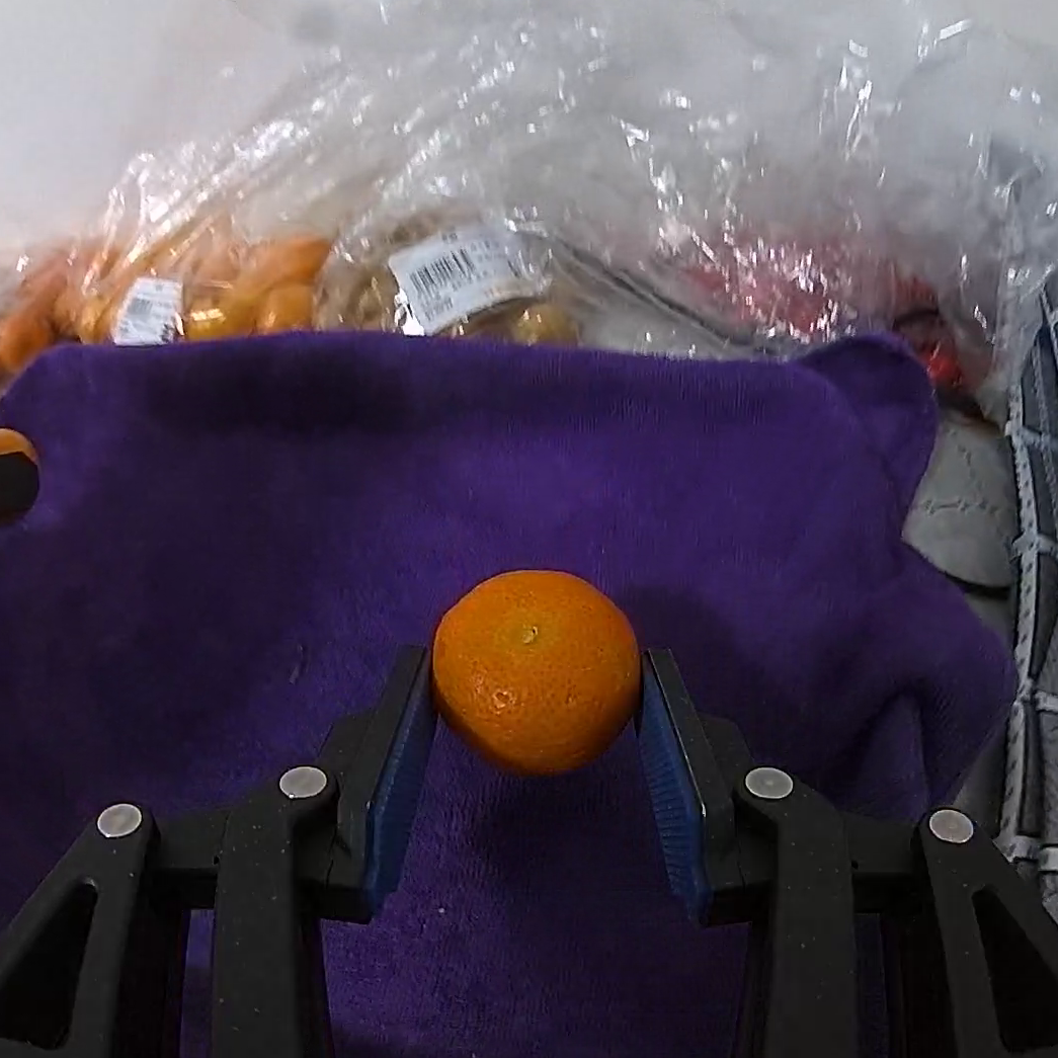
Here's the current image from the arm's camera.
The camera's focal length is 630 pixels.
Give your best guess for how wide the round orange near column 537, row 664 is. Measure in mm. Format: JSON
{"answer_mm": 37}
From the purple towel near column 250, row 517, how far is the round orange near column 537, row 664? Measure in mm. Format: JSON
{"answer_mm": 124}
